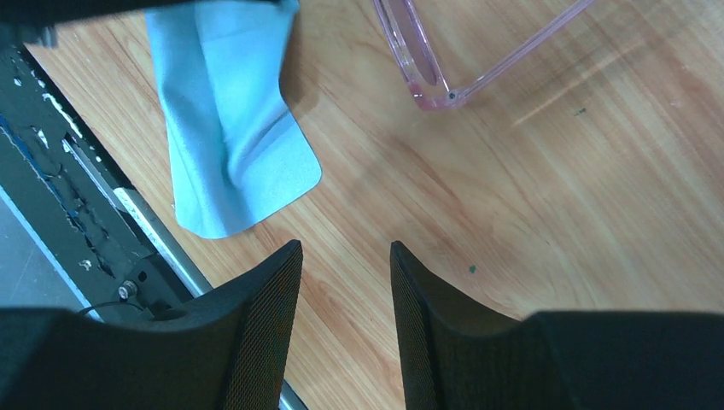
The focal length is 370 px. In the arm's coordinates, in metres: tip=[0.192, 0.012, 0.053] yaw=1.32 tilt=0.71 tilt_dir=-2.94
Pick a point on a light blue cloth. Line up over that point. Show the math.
Light blue cloth: at (245, 164)
Where the gripper would land: (377, 221)
Error right in the image ≈ -0.081 m
Error up in the image ≈ 0.026 m
Image right, in the arm's axes = (cos(yaw), sin(yaw)) = (cos(1.32), sin(1.32)) = (0.248, 0.969)
Image up, in the arm's axes = (-sin(yaw), cos(yaw)) = (-0.969, 0.248)
Move = error right × image right + error up × image up = -0.081 × (0.248, 0.969) + 0.026 × (-0.969, 0.248) = (-0.045, -0.072) m
New position = tip + move = (0.192, 0.012) + (-0.045, -0.072) = (0.147, -0.060) m
Distance to move = √((-0.045)² + (-0.072)²) = 0.085 m
Lined up already (within 0.02 m)? 0.085 ≥ 0.02, so no
